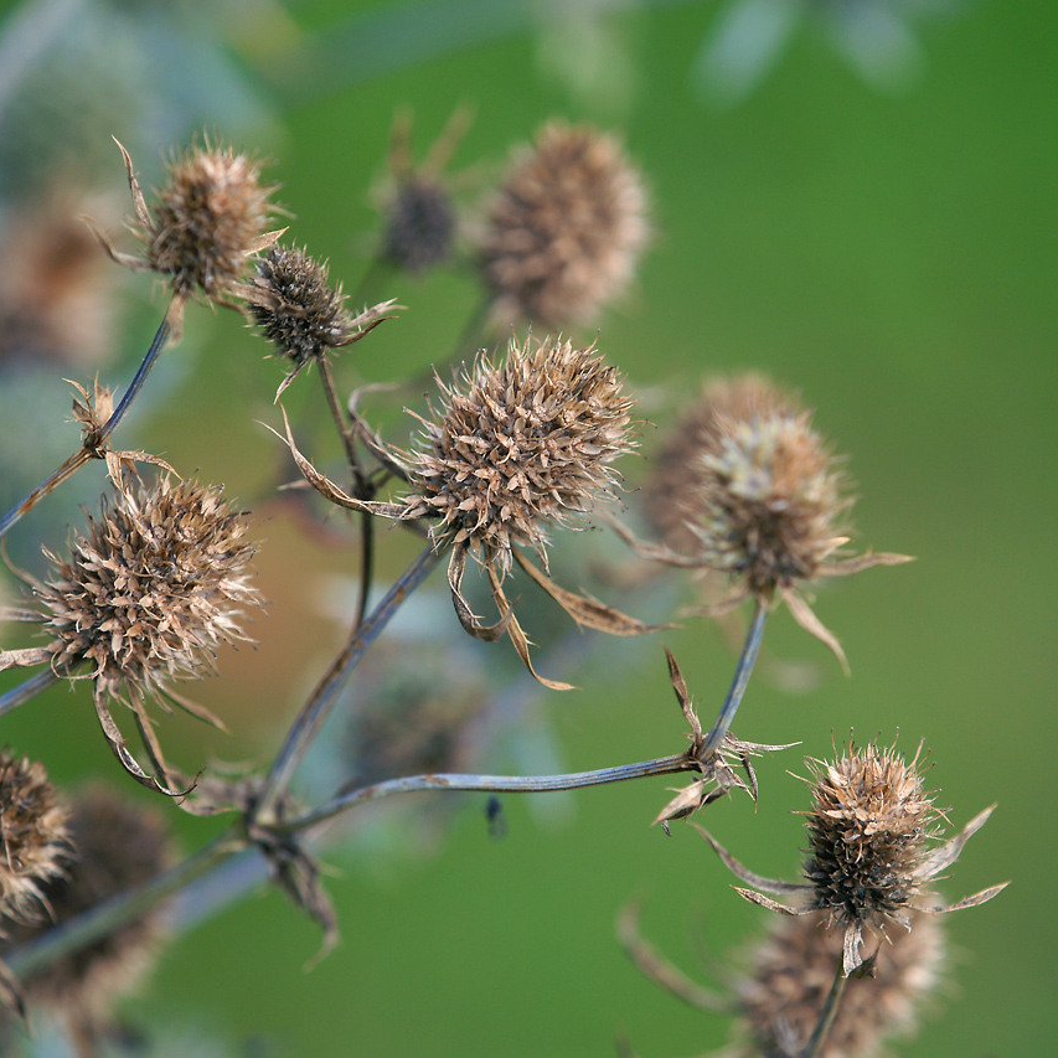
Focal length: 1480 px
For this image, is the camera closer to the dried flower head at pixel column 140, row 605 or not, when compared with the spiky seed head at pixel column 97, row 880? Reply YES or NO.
YES.
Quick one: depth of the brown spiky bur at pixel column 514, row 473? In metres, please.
0.103
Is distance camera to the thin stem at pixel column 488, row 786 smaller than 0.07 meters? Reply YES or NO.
NO.
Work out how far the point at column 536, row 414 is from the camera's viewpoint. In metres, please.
0.104
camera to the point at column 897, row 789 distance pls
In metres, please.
0.105
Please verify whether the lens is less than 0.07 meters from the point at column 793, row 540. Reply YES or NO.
NO.
